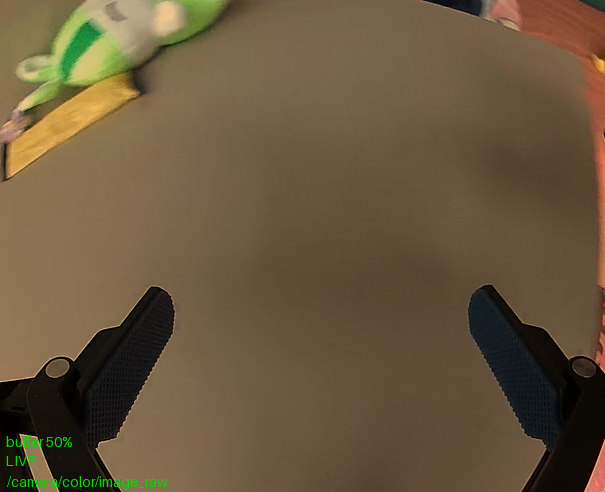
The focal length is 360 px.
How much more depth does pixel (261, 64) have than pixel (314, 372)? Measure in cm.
around 11.7 cm
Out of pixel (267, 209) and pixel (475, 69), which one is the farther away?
pixel (475, 69)
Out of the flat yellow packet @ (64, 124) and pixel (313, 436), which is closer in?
pixel (313, 436)
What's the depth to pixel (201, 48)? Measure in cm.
around 29.3 cm
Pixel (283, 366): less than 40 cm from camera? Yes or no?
yes
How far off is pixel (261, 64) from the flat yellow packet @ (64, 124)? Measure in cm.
around 17.5 cm
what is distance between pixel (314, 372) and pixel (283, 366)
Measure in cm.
around 1.4 cm
